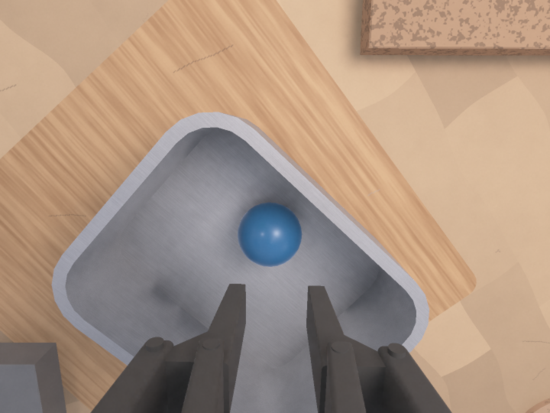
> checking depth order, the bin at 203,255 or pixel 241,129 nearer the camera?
Pixel 241,129 is nearer.
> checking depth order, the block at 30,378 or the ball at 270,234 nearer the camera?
The ball is nearer.
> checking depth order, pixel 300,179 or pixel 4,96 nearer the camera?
Pixel 300,179 is nearer.
